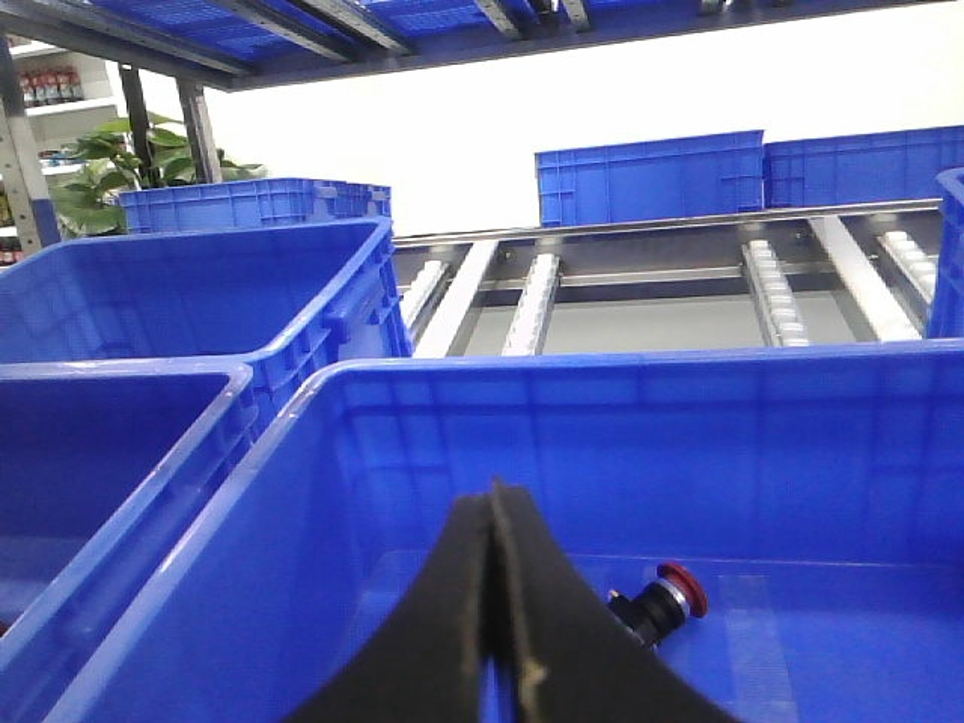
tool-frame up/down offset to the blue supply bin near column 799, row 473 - 7 inches down
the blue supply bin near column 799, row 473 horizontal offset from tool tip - 8 inches to the right
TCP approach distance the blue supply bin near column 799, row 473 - 12 inches
